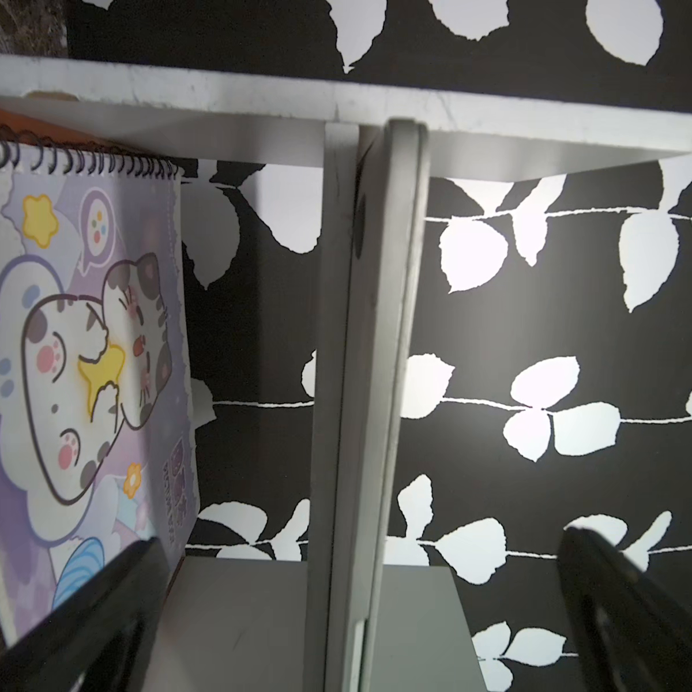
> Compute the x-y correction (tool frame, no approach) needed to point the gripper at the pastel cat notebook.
0.120 m left and 0.053 m up, then it's aligned.
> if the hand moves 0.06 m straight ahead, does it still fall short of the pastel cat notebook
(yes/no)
Yes
